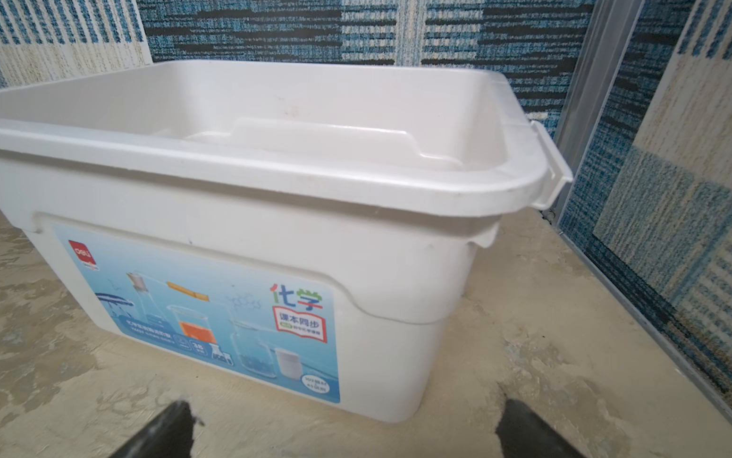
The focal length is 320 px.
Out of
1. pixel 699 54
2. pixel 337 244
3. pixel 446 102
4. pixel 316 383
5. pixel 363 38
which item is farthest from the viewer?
pixel 363 38

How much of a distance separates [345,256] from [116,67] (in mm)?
488

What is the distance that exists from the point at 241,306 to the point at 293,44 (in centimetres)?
35.9

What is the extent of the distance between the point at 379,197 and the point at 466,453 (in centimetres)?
17.8

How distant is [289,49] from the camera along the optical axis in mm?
416

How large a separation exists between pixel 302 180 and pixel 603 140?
46.1cm

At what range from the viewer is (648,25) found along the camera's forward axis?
364 millimetres

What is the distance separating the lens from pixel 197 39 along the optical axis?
0.407 metres

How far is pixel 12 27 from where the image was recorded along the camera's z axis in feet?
1.277

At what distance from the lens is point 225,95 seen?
0.337 m

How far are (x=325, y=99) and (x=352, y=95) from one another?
0.029 m

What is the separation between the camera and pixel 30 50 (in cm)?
40.2

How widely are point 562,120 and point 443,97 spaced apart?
0.879 ft

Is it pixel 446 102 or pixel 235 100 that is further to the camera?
pixel 235 100

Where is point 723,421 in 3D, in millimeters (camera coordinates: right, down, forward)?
(235, 119, 221)

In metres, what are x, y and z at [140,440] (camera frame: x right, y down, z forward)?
(-0.054, 0.047, 0.071)

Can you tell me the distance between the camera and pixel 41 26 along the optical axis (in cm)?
39.0

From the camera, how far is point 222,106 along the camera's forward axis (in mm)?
343

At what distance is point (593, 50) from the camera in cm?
41.3

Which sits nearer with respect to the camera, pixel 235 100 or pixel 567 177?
pixel 567 177

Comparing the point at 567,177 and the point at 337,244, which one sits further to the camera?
the point at 567,177

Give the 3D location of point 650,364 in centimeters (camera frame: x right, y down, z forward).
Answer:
(21.6, 9.8, 25.5)

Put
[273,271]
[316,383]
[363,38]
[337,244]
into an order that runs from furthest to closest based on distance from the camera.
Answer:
1. [363,38]
2. [316,383]
3. [273,271]
4. [337,244]
